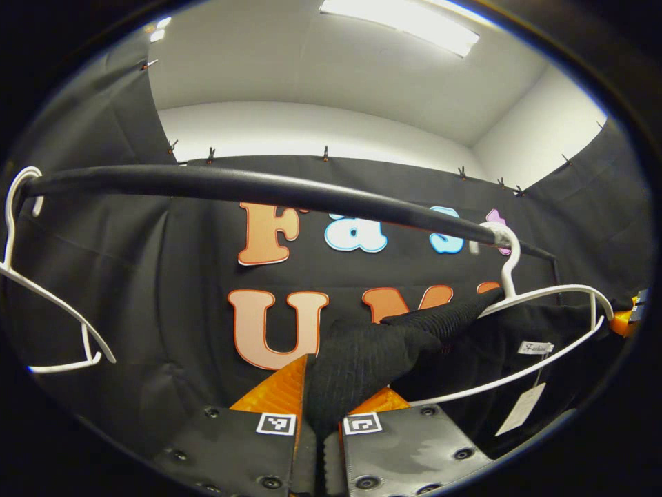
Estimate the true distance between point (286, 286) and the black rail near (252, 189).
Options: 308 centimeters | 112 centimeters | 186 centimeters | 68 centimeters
68 centimeters
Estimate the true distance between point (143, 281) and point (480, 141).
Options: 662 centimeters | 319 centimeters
319 centimeters
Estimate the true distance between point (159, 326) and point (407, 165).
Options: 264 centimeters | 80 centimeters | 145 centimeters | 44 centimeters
145 centimeters
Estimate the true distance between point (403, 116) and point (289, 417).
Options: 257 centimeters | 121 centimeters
257 centimeters
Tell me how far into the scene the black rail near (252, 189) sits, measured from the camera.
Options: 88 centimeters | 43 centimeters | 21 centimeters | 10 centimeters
10 centimeters
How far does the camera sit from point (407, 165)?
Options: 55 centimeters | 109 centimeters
109 centimeters
